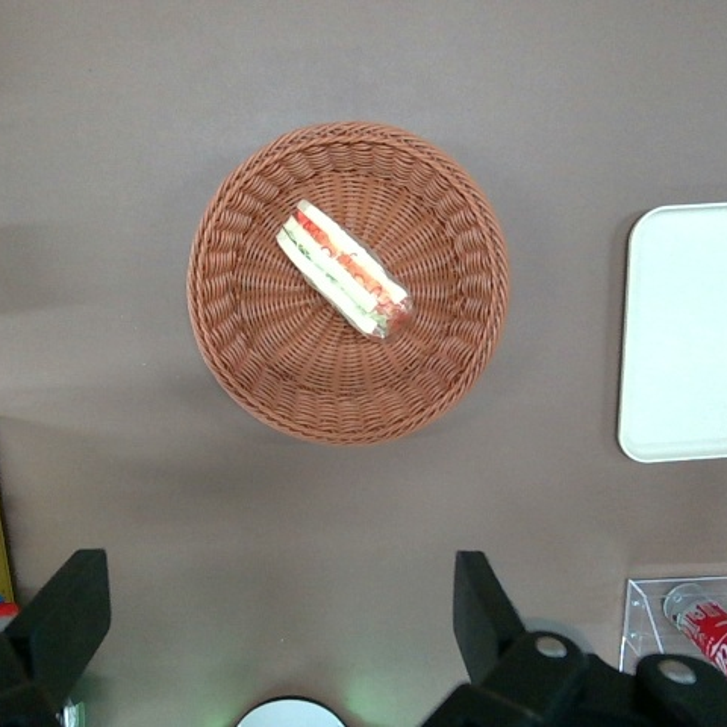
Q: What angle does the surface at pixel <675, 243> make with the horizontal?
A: About 1 degree
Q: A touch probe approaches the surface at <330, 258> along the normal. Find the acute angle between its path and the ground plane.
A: About 46 degrees
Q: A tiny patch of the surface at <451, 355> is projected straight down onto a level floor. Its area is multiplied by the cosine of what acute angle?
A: About 50 degrees
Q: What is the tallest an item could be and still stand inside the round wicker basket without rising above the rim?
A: About 4.7 cm
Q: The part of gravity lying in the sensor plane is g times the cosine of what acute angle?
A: About 77 degrees
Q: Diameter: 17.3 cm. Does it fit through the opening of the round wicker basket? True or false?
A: True
